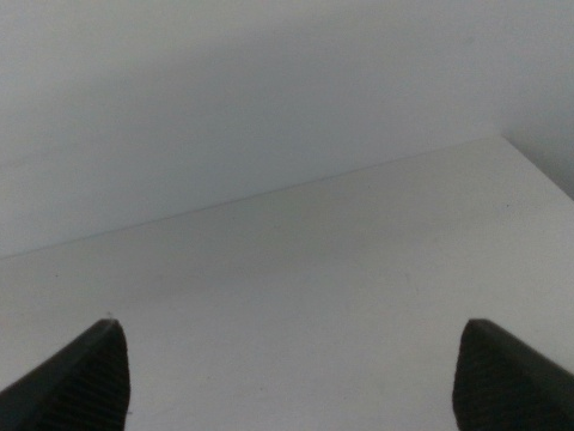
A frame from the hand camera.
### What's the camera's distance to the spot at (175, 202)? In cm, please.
About 66.3 cm

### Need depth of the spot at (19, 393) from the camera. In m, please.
About 0.083 m

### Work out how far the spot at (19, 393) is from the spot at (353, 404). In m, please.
About 0.287 m

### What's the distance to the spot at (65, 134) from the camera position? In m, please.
About 0.617 m

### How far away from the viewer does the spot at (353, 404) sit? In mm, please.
About 342 mm

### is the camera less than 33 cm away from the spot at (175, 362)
Nope

